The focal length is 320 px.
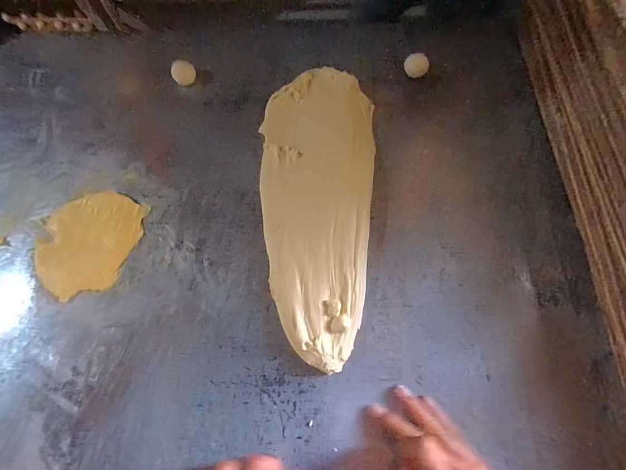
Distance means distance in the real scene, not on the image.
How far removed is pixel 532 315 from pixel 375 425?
209mm

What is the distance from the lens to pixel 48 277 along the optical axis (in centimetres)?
35.1

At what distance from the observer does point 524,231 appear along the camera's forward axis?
0.375 m

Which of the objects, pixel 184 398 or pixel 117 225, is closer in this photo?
pixel 184 398

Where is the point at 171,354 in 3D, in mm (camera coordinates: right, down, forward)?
(-152, 128, 339)

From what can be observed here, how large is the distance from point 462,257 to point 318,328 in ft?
0.606

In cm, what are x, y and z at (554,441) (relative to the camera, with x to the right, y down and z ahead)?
(24.2, 20.6, 31.6)

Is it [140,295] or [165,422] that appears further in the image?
[140,295]

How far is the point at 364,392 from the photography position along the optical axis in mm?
322

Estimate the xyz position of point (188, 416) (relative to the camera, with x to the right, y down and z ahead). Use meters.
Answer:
(-0.125, 0.183, 0.318)

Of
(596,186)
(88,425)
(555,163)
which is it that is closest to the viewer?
(88,425)

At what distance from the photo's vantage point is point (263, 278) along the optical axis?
0.363m

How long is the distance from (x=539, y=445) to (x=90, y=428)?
44.6 centimetres

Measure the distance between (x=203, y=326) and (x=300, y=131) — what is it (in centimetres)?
26.0

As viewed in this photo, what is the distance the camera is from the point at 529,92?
0.419m

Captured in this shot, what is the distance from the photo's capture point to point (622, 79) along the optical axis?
31.7 cm

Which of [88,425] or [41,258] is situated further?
[41,258]

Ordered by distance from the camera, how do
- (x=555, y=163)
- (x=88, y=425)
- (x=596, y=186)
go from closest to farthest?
(x=88, y=425) → (x=596, y=186) → (x=555, y=163)

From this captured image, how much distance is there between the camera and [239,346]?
0.339 meters

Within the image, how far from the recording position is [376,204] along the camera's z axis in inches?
15.31

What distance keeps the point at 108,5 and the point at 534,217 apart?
5.366 feet

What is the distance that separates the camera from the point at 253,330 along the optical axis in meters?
0.344

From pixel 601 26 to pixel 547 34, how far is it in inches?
2.61
